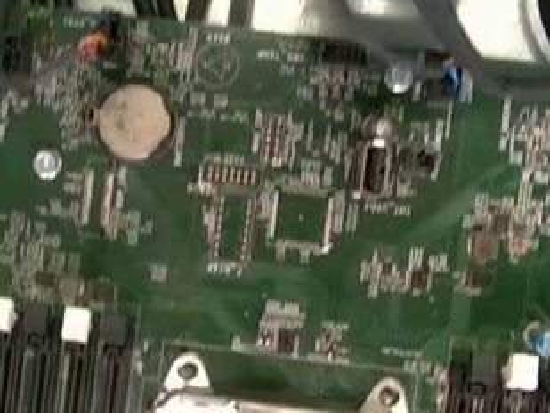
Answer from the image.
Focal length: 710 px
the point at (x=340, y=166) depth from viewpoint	198 millimeters
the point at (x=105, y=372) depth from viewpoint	194 millimeters
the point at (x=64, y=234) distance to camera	195 millimeters
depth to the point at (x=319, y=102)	197 millimeters
